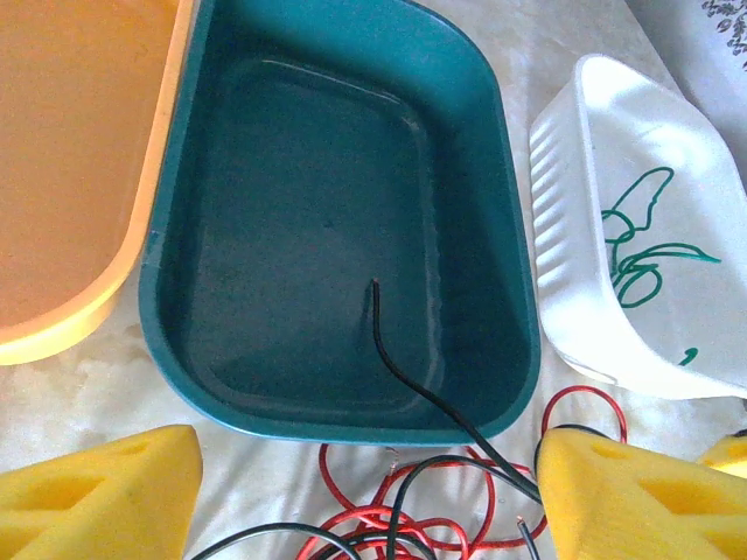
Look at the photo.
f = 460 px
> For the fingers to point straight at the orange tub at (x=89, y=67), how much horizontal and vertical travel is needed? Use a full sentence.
Before approaching the orange tub at (x=89, y=67), the arm must first move 146 millimetres left and 70 millimetres up.
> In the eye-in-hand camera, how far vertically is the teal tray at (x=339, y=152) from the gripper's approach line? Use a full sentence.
In the gripper frame, the vertical correction needed to align with the teal tray at (x=339, y=152) is 21 millimetres up.
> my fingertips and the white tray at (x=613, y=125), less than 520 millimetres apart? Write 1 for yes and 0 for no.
1
